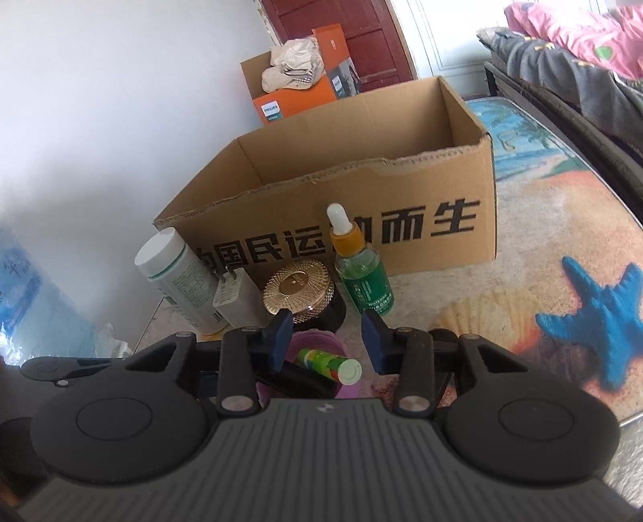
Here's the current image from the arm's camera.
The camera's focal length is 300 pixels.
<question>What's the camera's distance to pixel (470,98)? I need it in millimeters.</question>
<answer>Maybe 1707 millimetres.</answer>
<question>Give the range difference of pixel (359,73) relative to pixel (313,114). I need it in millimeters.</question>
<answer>Around 1465 millimetres deeper.</answer>
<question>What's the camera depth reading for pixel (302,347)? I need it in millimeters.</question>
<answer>It's about 213 millimetres away.</answer>
